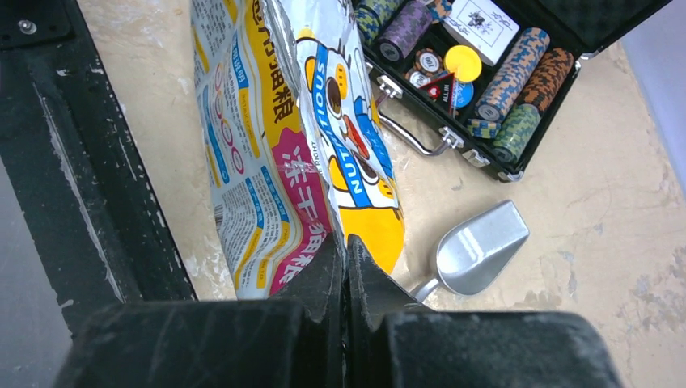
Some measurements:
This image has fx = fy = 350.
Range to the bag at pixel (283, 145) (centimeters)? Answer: 16.9
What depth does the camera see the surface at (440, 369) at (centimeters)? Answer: 3.0
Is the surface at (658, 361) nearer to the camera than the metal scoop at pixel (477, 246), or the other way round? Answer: metal scoop at pixel (477, 246)
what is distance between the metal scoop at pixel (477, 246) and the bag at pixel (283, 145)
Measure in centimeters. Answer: 33.4
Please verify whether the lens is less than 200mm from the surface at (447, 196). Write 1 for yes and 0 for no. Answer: 0
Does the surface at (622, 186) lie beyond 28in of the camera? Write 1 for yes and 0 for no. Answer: 0
